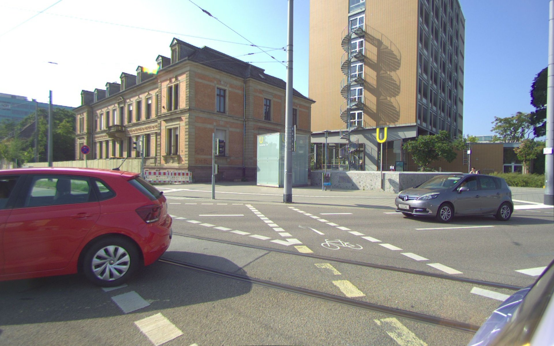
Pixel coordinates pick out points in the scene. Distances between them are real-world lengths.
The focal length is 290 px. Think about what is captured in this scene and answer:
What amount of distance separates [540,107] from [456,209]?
202 feet

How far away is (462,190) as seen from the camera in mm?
9564

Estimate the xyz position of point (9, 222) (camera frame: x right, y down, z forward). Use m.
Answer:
(-2.94, 0.56, 3.19)

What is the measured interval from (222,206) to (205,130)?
16750 millimetres

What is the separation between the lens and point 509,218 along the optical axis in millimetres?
10077

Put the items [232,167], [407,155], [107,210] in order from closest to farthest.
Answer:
[107,210]
[232,167]
[407,155]

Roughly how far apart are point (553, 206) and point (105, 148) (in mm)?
48315

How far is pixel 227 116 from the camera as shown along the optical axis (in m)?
29.4

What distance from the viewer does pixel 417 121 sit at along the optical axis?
39.3 meters

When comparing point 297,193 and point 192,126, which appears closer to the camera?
point 297,193

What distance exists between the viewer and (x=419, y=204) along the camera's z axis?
953cm

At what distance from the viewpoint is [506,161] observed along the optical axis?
41.5 metres

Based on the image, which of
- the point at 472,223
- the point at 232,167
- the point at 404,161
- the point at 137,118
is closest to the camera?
the point at 472,223

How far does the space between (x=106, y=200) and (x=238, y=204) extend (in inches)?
370

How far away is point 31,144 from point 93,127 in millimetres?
21324

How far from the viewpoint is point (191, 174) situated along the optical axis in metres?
26.2

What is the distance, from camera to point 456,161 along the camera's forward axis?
3990 centimetres

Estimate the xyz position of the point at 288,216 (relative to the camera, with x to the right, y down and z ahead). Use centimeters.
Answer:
(52, 153, 969)

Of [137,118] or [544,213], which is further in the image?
[137,118]

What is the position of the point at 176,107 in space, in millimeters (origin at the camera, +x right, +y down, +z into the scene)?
(-9586, -5899, 28284)

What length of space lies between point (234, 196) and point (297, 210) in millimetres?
5617

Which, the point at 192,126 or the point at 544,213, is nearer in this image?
the point at 544,213

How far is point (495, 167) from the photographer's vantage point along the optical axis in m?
37.4
